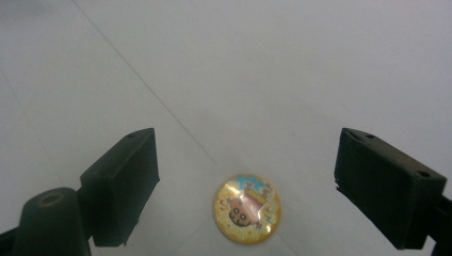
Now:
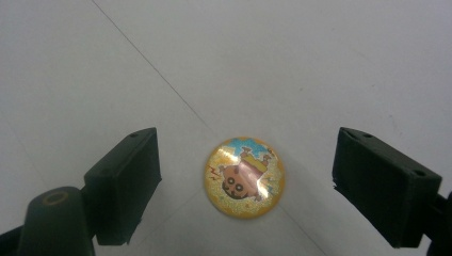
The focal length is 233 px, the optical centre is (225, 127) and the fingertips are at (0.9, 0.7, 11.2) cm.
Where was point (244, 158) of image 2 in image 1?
[247, 191]
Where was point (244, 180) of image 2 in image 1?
[247, 210]
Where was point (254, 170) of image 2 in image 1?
[255, 201]
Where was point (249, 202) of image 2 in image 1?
[252, 229]
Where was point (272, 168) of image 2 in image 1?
[270, 200]
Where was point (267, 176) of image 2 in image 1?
[266, 207]
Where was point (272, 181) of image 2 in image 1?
[270, 212]
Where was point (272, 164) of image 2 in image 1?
[270, 197]
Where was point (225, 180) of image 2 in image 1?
[231, 210]
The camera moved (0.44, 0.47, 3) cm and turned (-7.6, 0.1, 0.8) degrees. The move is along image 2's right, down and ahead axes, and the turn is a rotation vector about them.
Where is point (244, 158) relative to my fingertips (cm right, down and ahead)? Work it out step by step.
Same point in image 1: (247, 191)
Lens distortion: small
With the camera's turn undone = (247, 191) rotated by (7.6, -0.1, -0.8) degrees = (247, 158)
Shift in x = 247 - 244 = 3 px, too small to triangulate
Depth ≈ 12.8 cm
Right of the camera = (x - centre x) * depth / focal length = (244 - 225) * 12.8 / 233 = 1.0 cm
Down from the camera = (y - centre y) * depth / focal length = (158 - 127) * 12.8 / 233 = 1.7 cm
Offset = (right, down, depth) - fingertips = (1.0, 1.7, 12.8) - (0.9, 0.7, 11.2) = (0.1, 1.0, 1.6) cm
Between the fingers? maybe
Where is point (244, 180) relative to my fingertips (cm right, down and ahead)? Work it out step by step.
Same point in image 1: (247, 210)
Lens distortion: small
With the camera's turn undone = (247, 210) rotated by (7.6, -0.1, -0.8) degrees = (247, 176)
Shift in y = 176 - 180 = -4 px, too small to triangulate
Depth ≈ 12.4 cm
Right of the camera = (x - centre x) * depth / focal length = (244 - 225) * 12.4 / 233 = 1.0 cm
Down from the camera = (y - centre y) * depth / focal length = (180 - 127) * 12.4 / 233 = 2.8 cm
Offset = (right, down, depth) - fingertips = (1.0, 2.8, 12.4) - (0.9, 0.7, 11.2) = (0.1, 2.1, 1.2) cm
Between the fingers? no
